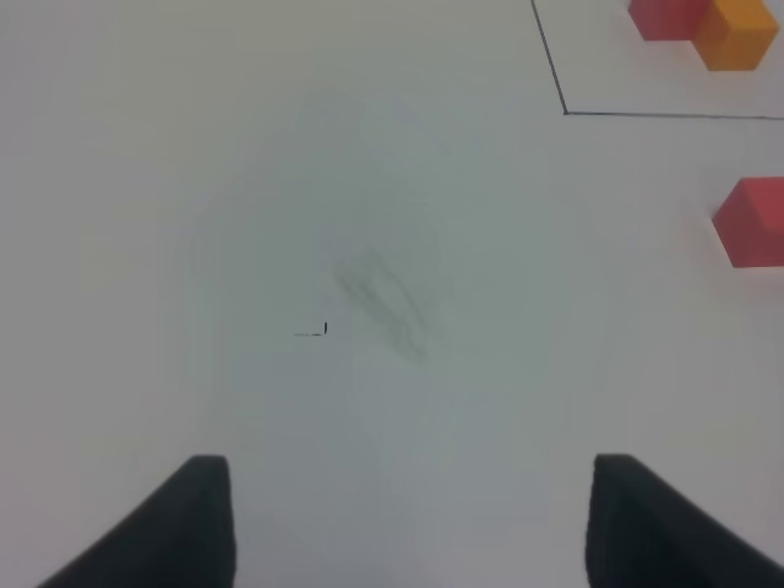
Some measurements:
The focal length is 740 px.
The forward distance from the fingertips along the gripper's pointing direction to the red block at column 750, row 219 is 0.341 m.
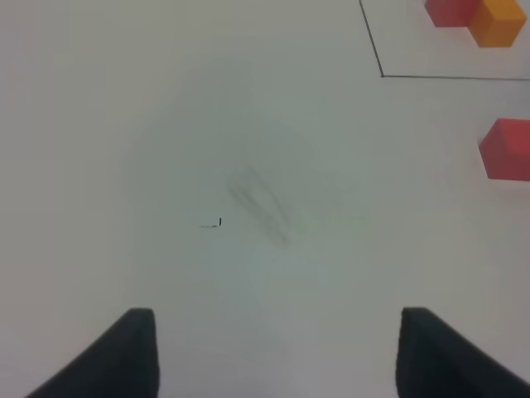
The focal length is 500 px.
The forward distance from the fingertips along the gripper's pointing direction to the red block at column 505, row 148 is 0.342 m.
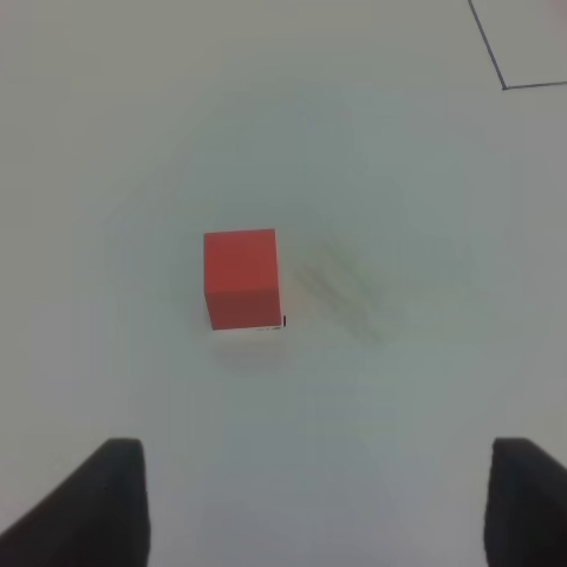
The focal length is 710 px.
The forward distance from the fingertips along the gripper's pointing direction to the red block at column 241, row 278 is 0.242 m.
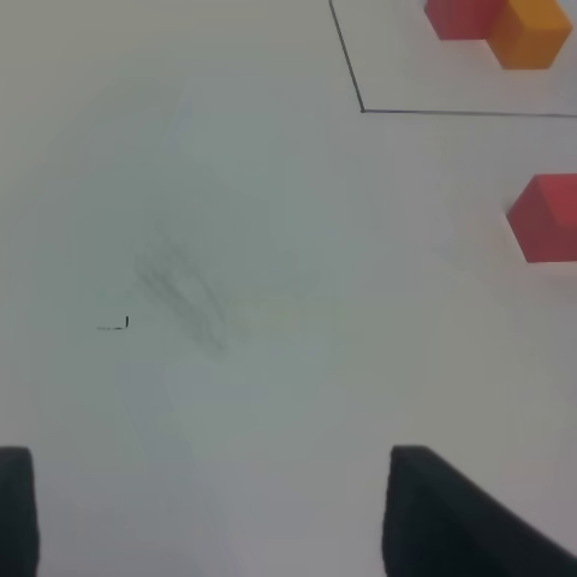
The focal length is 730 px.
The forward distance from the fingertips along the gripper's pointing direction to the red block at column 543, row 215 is 0.341 m.
